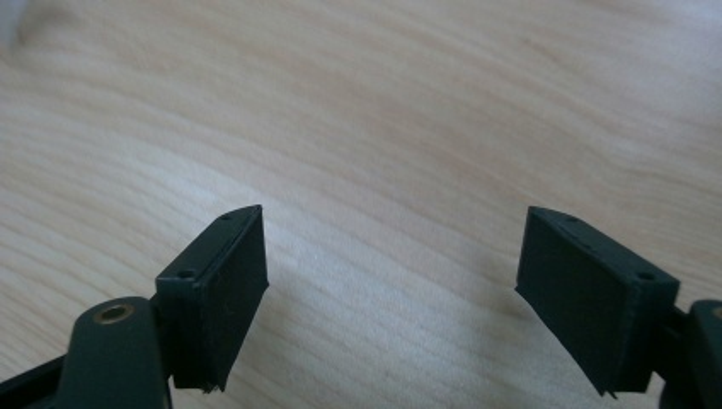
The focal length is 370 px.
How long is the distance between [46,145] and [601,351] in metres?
0.18

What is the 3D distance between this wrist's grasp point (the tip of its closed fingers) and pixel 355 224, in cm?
1.5

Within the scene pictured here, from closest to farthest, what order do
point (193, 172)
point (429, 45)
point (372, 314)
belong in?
1. point (372, 314)
2. point (193, 172)
3. point (429, 45)

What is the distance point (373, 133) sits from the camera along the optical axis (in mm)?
139

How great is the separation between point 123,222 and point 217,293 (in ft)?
0.25

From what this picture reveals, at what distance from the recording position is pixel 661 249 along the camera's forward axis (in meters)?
0.12

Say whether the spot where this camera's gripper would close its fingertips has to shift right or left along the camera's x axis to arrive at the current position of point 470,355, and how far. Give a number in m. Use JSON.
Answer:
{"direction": "right", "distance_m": 0.023}

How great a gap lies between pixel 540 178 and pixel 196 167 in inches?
4.82

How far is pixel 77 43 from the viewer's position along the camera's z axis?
6.27 inches

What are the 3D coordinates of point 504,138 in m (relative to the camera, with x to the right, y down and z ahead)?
(0.054, -0.024, 0.139)

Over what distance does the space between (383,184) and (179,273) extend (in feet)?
0.26

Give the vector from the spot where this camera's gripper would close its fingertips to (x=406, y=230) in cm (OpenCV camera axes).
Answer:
(0.6, 0.2, 1.0)

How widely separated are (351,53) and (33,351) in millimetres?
149

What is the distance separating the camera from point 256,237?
0.283ft

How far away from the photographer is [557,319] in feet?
0.27

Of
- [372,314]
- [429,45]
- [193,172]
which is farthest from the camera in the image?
[429,45]

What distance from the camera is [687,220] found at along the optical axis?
12.5cm

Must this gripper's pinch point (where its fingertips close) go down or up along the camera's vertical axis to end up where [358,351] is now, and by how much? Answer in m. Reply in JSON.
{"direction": "down", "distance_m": 0.036}

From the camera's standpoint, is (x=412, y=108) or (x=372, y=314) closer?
(x=372, y=314)

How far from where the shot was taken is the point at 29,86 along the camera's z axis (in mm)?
148

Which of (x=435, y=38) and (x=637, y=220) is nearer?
(x=637, y=220)

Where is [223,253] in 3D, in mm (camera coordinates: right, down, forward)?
(-27, 10, 72)

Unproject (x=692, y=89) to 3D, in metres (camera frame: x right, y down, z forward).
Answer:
(0.137, -0.047, 0.151)

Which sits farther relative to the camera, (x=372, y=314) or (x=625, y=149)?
(x=625, y=149)

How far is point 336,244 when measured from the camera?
0.12 metres

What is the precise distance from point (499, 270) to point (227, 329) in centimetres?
8.3

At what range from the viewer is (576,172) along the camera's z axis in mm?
132
